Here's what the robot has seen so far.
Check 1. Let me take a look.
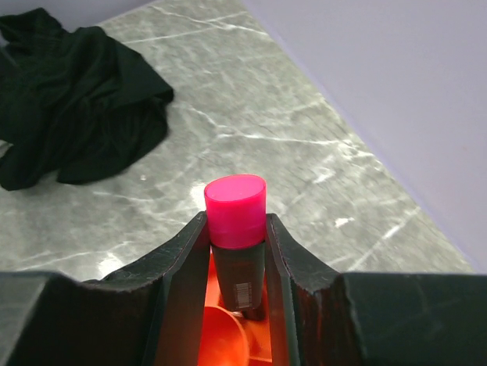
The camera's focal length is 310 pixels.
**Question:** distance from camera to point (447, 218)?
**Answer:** The camera is 13.2 inches from point (447, 218).

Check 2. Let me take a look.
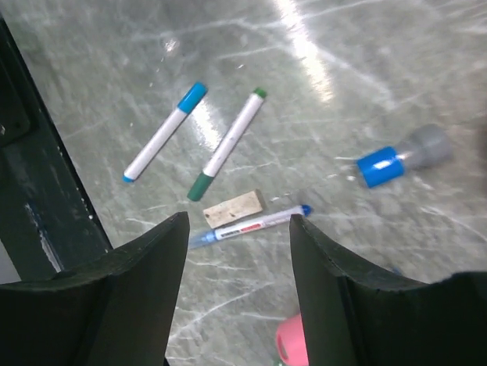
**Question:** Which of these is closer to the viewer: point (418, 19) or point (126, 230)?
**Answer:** Point (418, 19), it seems.

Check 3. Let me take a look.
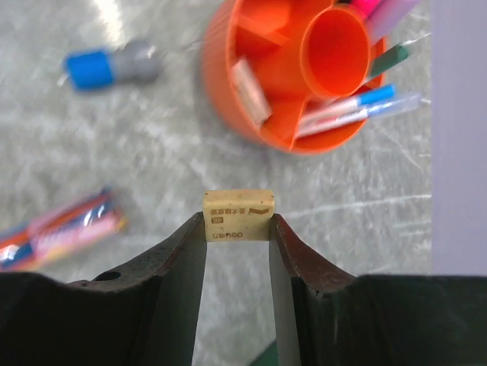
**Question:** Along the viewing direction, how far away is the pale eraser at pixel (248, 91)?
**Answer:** 10.1 inches or so.

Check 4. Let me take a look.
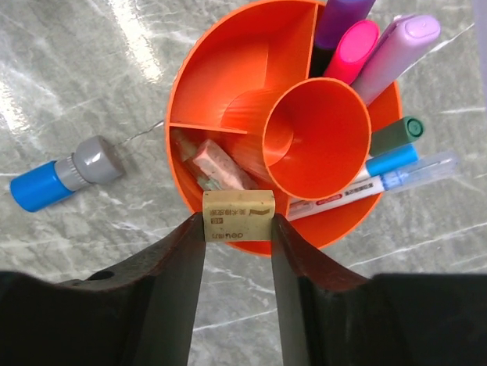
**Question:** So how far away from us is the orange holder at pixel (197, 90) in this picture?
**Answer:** Close to 8.5 inches.

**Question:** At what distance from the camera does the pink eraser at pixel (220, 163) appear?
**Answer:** Its depth is about 8.0 inches.

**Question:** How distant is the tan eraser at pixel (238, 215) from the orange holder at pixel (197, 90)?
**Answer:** The distance is about 4.5 inches.

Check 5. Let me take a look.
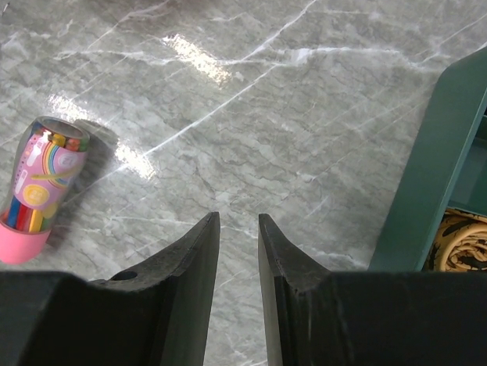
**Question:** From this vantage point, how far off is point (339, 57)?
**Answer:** The camera is 10.1 inches from point (339, 57).

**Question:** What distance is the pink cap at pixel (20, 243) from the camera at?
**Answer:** The camera is 10.2 inches from the pink cap at pixel (20, 243).

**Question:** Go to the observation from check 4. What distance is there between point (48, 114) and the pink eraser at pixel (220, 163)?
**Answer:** Best guess: 5.2 inches.

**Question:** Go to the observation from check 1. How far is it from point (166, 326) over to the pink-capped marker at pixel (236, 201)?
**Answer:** ~2.5 inches

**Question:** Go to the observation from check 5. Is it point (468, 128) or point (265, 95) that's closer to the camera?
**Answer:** Closer: point (468, 128)

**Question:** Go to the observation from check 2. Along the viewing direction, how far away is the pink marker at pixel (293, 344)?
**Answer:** Maybe 10.5 inches.

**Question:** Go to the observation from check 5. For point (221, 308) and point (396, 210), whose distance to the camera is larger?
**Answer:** It would be point (221, 308).

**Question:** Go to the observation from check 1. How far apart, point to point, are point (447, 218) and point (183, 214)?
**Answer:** roughly 11.9 inches

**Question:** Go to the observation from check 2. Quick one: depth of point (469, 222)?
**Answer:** I'd estimate 10.4 inches.

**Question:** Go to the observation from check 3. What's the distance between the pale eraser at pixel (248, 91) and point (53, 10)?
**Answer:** About 6.5 inches apart.

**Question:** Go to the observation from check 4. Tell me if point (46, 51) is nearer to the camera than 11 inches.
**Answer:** Yep

